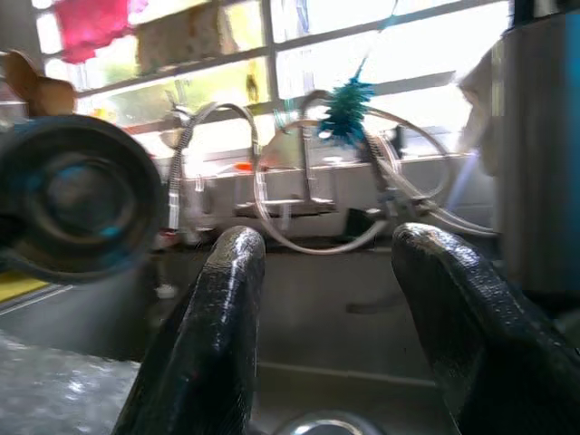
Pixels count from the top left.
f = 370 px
Q1. Tell me how far into the scene the spot at pixel <30, 242> sits, measured from the camera. Use a full sentence.
A1. Seen from the camera, the spot at pixel <30, 242> lies at a depth of 25.4 cm.

Q2. Compare the depth of the spot at pixel <140, 163> and the spot at pixel <536, 281>; which is closer to the camera? Use a full sentence.
A2. Of the spot at pixel <536, 281> and the spot at pixel <140, 163>, the one nearer the lens is the spot at pixel <140, 163>.

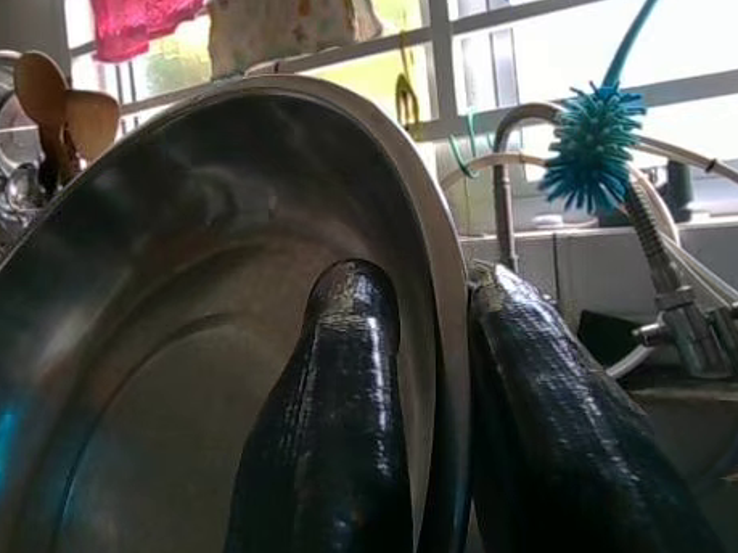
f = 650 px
Q3. Tell me how far into the scene the spot at pixel <615, 405> sits, measured from the camera. Use a full sentence.
A3. Seen from the camera, the spot at pixel <615, 405> lies at a depth of 6.7 cm.

Q4. Compare the depth of the spot at pixel <280, 328> and the spot at pixel <713, 135>; which is closer to the camera? Use a full sentence.
A4. Of the spot at pixel <713, 135> and the spot at pixel <280, 328>, the one nearer the lens is the spot at pixel <280, 328>.

